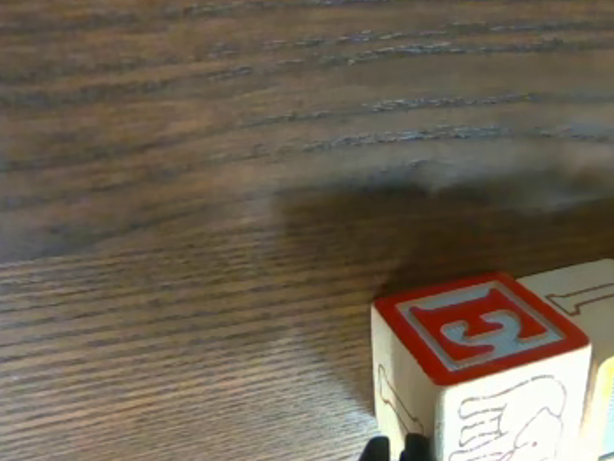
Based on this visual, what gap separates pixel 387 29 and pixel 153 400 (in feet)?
0.25

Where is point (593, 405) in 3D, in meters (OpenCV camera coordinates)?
(0.050, 0.031, 0.093)

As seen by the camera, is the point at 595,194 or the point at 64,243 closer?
the point at 64,243

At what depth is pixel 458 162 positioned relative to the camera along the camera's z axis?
10.3 centimetres

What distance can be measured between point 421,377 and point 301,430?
37mm

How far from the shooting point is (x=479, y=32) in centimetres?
9.5

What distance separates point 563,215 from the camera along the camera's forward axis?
11.4 centimetres

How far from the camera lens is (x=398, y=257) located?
107 millimetres

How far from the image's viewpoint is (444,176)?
0.10 metres

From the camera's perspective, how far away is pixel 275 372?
0.360ft

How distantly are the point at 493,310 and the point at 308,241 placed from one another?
0.04m

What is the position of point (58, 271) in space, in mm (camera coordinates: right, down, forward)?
(-37, 6, 93)

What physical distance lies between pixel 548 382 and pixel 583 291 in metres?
0.03

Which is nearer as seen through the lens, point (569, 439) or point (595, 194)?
point (569, 439)

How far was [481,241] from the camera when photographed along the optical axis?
11.1cm

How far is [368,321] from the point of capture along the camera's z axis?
11.1 cm

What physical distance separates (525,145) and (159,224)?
67 millimetres

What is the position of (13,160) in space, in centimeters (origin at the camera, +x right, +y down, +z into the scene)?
(-4.0, -0.9, 8.6)

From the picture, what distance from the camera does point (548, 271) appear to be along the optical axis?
11.7 centimetres

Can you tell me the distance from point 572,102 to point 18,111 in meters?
0.09
